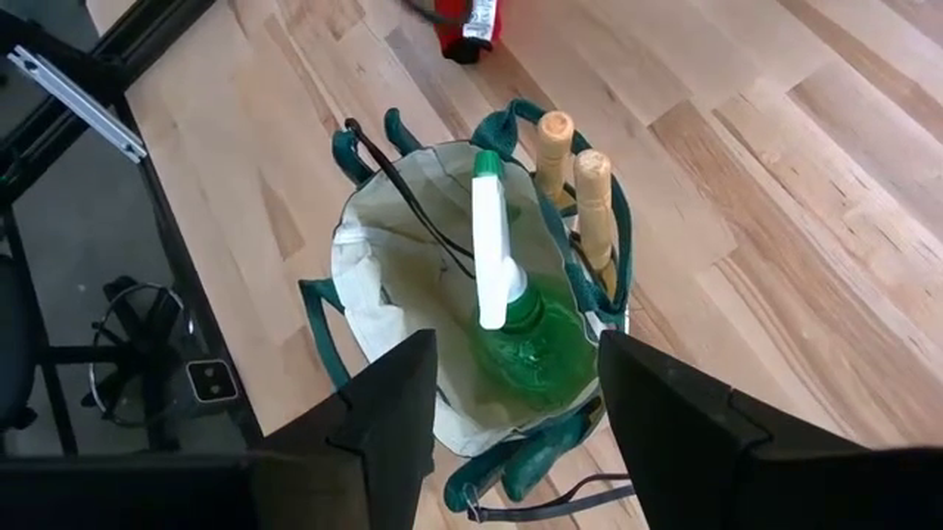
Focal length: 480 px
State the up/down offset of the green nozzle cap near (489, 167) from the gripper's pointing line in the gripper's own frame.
17 millimeters up.
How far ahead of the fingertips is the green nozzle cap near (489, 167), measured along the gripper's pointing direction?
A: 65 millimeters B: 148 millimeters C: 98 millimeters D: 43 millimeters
B
